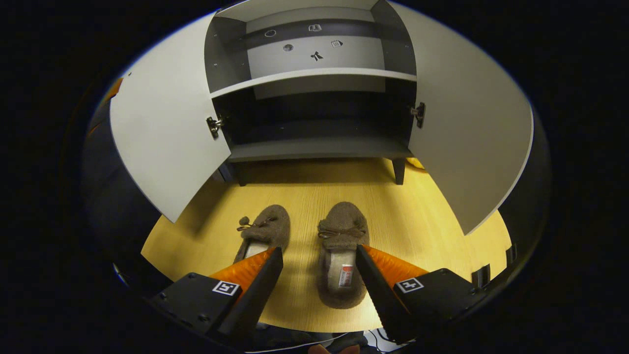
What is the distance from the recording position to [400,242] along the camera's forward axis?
27.6cm

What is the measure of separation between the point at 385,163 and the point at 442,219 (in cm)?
29.5

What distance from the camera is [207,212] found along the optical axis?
393mm

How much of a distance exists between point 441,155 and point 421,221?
198 millimetres

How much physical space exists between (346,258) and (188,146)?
1.217 feet

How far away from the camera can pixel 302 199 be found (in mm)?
416

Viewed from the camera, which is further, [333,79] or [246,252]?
[333,79]

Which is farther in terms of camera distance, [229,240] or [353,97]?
[353,97]

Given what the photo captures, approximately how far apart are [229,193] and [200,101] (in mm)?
338

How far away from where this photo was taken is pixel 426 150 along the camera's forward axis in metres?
0.25

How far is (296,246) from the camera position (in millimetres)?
303

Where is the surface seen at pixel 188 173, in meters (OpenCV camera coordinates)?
(-0.253, -0.017, 0.236)

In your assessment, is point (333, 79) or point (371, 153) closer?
point (371, 153)

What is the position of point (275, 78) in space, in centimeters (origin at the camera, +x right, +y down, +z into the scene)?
(-7.5, -21.5, 22.7)

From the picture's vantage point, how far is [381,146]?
0.35 m

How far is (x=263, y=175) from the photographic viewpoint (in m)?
0.53

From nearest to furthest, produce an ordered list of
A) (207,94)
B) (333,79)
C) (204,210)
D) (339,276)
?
(339,276)
(207,94)
(204,210)
(333,79)

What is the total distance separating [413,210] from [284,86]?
65.2cm

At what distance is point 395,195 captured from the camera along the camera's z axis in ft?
1.27

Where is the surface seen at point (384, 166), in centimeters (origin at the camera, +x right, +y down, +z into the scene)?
(23.6, -5.6, 50.0)

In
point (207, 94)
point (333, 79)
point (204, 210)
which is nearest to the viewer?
point (207, 94)

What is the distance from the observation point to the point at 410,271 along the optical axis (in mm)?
80

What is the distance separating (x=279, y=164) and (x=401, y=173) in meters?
0.42
